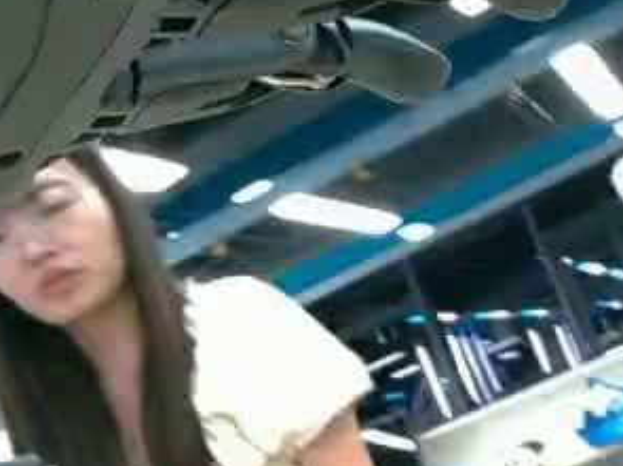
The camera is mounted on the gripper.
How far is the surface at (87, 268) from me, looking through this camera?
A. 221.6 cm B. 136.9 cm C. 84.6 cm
C
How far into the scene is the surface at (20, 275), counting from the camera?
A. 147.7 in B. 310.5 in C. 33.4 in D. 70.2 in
C
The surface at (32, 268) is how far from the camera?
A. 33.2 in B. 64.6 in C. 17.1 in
A
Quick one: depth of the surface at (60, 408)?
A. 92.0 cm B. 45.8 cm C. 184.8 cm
A
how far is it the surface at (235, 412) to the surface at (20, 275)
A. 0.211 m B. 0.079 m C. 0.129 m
A
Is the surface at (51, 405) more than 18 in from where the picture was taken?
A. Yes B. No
A
